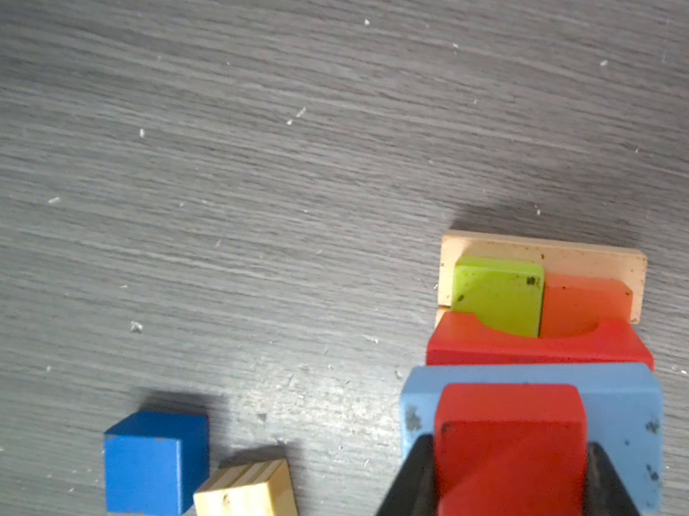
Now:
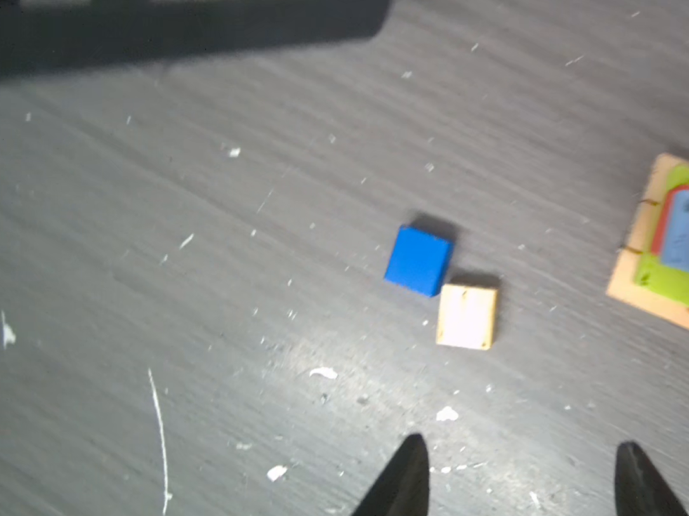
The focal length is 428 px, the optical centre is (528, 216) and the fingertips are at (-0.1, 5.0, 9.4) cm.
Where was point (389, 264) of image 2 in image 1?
[108, 487]
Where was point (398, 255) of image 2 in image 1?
[116, 474]
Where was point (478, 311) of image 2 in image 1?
[251, 514]
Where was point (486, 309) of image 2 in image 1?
[261, 509]
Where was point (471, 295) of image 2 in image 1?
[235, 497]
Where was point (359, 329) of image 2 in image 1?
out of view
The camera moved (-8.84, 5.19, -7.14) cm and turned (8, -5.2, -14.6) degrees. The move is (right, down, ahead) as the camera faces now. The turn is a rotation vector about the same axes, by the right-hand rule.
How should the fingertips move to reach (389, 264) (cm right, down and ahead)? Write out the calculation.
Match in image 1: (108, 487)
Lens distortion: small
With the camera's turn undone = (108, 487) rotated by (-8, 5.2, 14.6) degrees = (89, 434)
Shift in x = 89 - 389 = -300 px
Pixels from centre = 89 - 528 = -439 px
Depth = (focal length · move right - pixels from centre · move ahead) / shift = (428 · (-8.84) - (-439) · (-7.14)) / (-300) = (-3783.52 - 3134.46) / (-300) = -6917.98 / (-300) = 23.1 cm
Right of the camera ≈ -7.4 cm
Down from the camera ≈ 2.4 cm
From the fingertips = (right, down, depth) - fingertips = (-7.4, 2.4, 23.1) - (-0.1, 5.0, 9.4) = (-7.3, -2.6, 13.7) cm
If I closed now, would that point be between the fingertips? no
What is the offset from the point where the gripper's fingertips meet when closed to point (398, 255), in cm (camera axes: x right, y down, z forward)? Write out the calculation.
Match in image 1: (116, 474)
Lens distortion: small
With the camera's turn undone = (116, 474) rotated by (-8, 5.2, 14.6) degrees = (101, 423)
Shift in x = 101 - 398 = -297 px
Pixels from centre = 101 - 528 = -427 px
Depth = (focal length · move right - pixels from centre · move ahead) / shift = (428 · (-8.84) - (-427) · (-7.14)) / (-297) = (-3783.52 - 3048.78) / (-297) = -6832.3 / (-297) = 23.0 cm
Right of the camera ≈ -7.0 cm
Down from the camera ≈ 1.9 cm
From the fingertips = (right, down, depth) - fingertips = (-7.0, 1.9, 23.0) - (-0.1, 5.0, 9.4) = (-6.9, -3.1, 13.6) cm
If I closed now, would that point be between the fingertips? no
